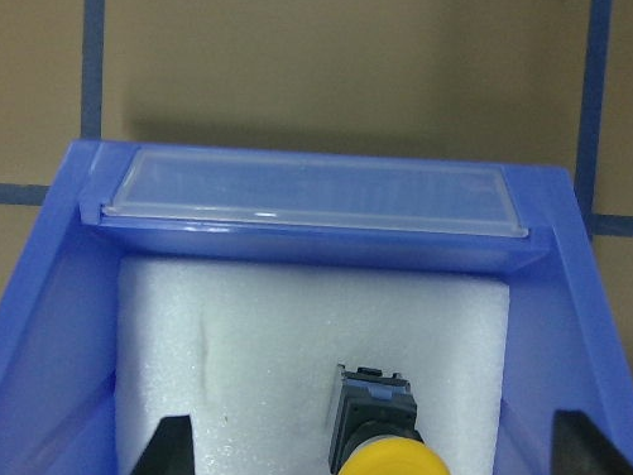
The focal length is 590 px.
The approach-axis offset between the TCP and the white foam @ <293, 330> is ten centimetres.
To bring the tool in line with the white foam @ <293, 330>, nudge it left.
